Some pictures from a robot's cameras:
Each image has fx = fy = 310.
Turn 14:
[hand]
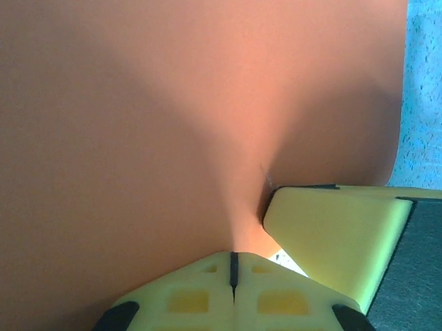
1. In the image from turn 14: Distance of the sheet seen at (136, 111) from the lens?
0.07m
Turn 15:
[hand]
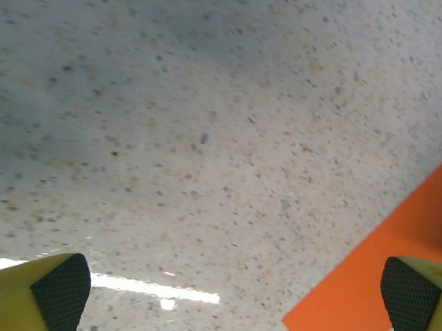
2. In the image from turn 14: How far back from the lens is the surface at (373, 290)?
0.08m
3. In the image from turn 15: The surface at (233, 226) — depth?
0.17m
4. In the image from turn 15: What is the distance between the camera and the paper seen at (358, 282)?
0.22m
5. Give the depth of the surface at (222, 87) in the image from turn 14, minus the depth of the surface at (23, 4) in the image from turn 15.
-0.03m
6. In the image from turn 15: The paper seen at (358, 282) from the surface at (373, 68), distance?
0.15m
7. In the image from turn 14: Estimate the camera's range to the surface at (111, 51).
0.06m
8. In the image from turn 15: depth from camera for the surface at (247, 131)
0.16m
